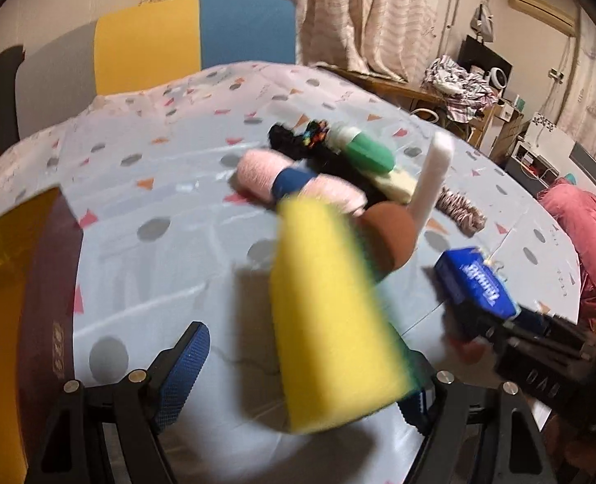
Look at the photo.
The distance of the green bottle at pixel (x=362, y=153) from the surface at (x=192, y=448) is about 27.4cm.
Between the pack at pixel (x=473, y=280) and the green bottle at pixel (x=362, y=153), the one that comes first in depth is the pack.
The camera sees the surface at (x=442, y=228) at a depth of 24.2cm.
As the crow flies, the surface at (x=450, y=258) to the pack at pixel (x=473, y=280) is 2.6cm.
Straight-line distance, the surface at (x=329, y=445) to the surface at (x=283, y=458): 2.4cm.
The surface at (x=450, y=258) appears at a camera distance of 17.1cm.
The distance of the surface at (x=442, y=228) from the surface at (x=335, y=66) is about 103.7cm.
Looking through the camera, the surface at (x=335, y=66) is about 93.1cm away.
